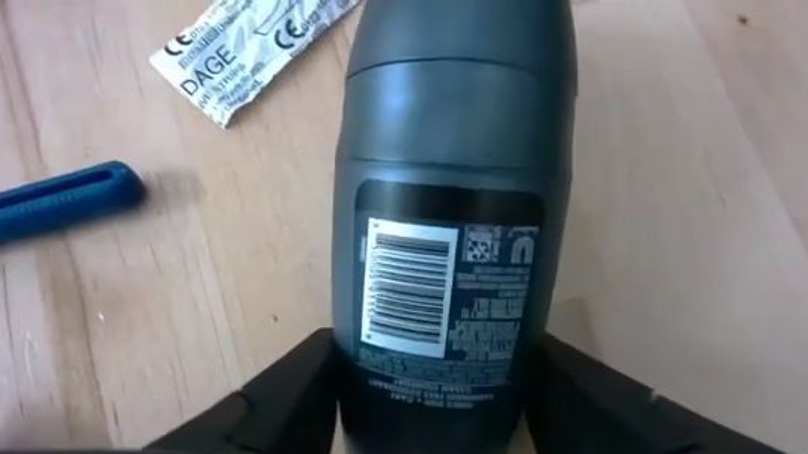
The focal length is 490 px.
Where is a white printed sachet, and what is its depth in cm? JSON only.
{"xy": [255, 55], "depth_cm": 12.4}
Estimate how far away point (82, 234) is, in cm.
11.9
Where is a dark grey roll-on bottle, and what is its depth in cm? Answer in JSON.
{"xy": [451, 227], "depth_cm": 7.8}
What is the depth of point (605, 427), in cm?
7.0
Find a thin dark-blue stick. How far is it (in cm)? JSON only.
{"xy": [12, 211], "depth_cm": 11.3}
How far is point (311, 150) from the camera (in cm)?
11.9
